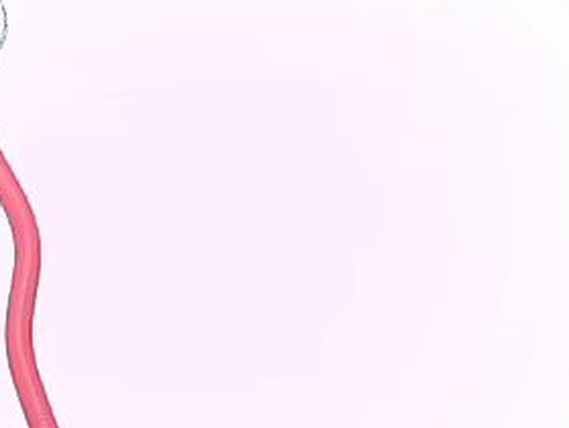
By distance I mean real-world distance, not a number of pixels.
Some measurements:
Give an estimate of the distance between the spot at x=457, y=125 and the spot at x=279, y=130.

Around 3.4 centimeters, point to point.

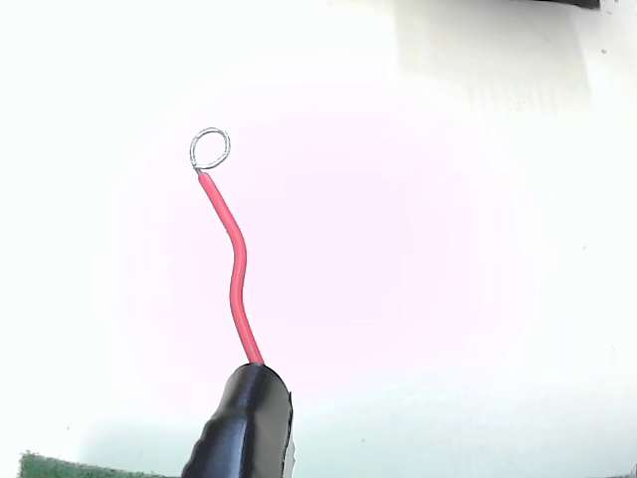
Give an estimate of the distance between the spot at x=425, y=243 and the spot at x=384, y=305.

Around 2.9 centimeters, point to point.

